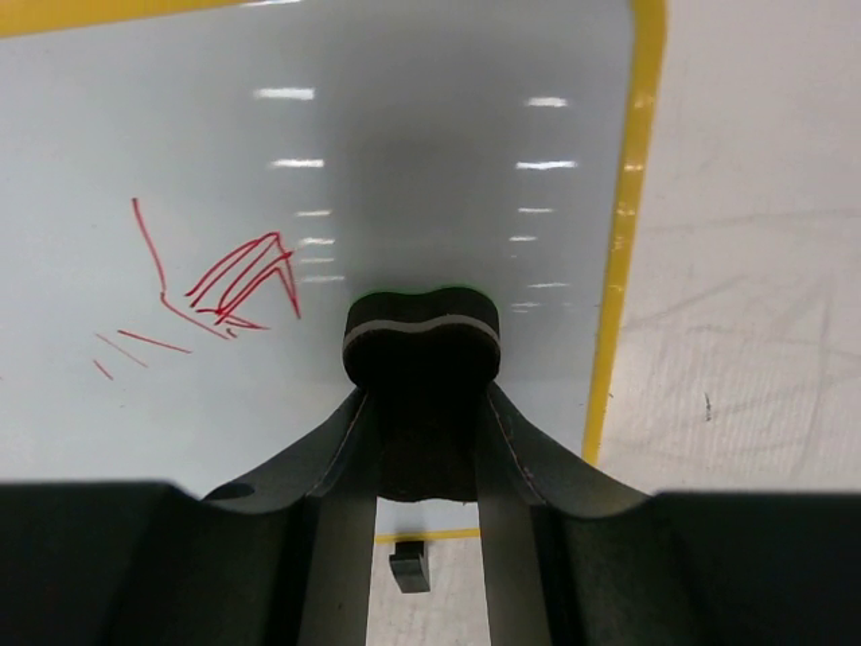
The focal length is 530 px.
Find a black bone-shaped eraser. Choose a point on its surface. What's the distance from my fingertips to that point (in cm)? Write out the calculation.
Where the fingertips would meet: at (427, 392), depth ≈ 14.9 cm
Black bone-shaped eraser: at (424, 338), depth ≈ 13.3 cm
Forward = object depth - fingertip depth = 13.3 - 14.9 = -1.6 cm
Right of the fingertips ≈ -0.1 cm
Down from the fingertips ≈ -1.6 cm
Distance = sqrt(forward^2 + right^2 + down^2) = sqrt((-1.6)^2 + (-0.1)^2 + (-1.6)^2) = 2.3 cm
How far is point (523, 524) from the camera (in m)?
0.061
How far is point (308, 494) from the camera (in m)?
0.070
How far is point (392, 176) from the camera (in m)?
0.118
